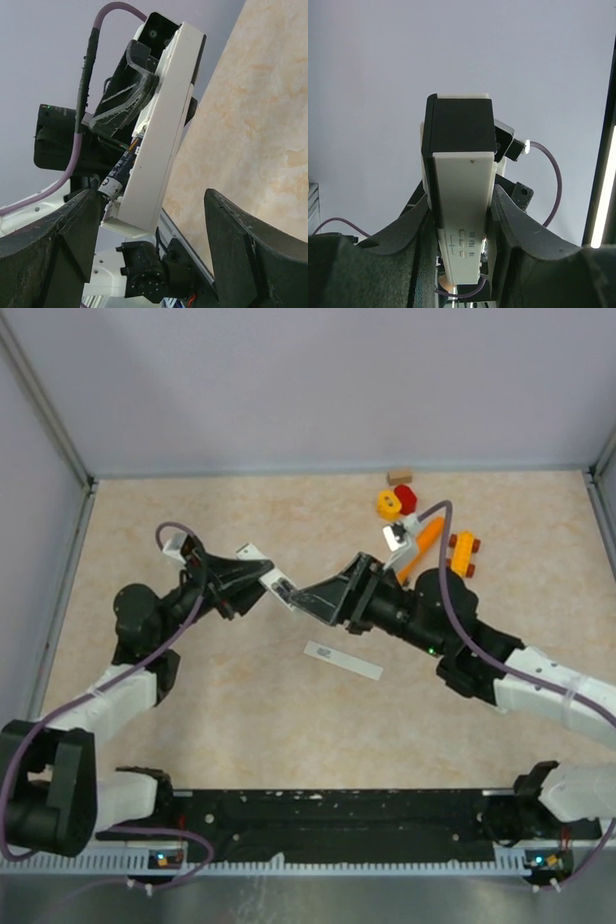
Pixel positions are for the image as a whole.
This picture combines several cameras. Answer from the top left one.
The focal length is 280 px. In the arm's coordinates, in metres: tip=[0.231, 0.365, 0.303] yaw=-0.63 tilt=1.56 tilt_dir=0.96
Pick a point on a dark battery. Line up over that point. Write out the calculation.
Dark battery: at (118, 173)
Spot straight below the gripper: (150, 194)
Offset right in the picture: about -0.006 m
Offset up in the picture: about 0.010 m
Picture right, in the arm's axes = (cos(yaw), sin(yaw)) = (cos(-0.63), sin(-0.63)) = (0.808, -0.589)
Picture up, in the arm's axes = (-sin(yaw), cos(yaw)) = (0.589, 0.808)
Move = offset right * picture right + offset up * picture up = -0.006 * (0.808, -0.589) + 0.010 * (0.589, 0.808) = (0.001, 0.012) m
Target = tip + move = (0.231, 0.365) + (0.001, 0.012) = (0.232, 0.377) m
Distance to move = sqrt(0.001^2 + 0.012^2) = 0.012 m
Lined up already (within 0.02 m)? 0.012 < 0.02, so yes
